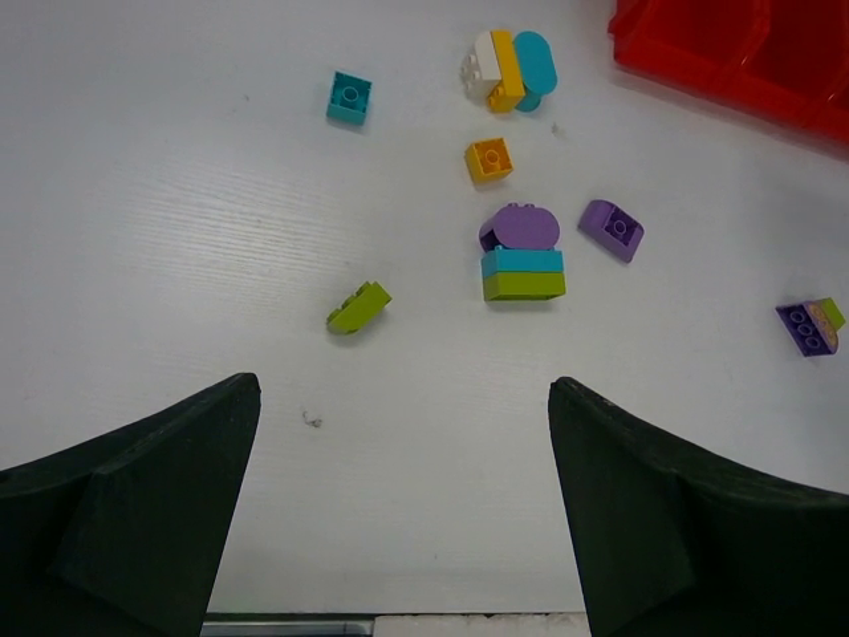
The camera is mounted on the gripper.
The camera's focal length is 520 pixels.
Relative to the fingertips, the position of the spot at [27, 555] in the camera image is lower.
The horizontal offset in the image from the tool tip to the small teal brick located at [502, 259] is 2.9 inches to the right.
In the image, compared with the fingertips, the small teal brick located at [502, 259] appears higher.
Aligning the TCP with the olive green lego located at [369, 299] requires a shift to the left.
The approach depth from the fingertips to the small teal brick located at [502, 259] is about 9.2 inches.
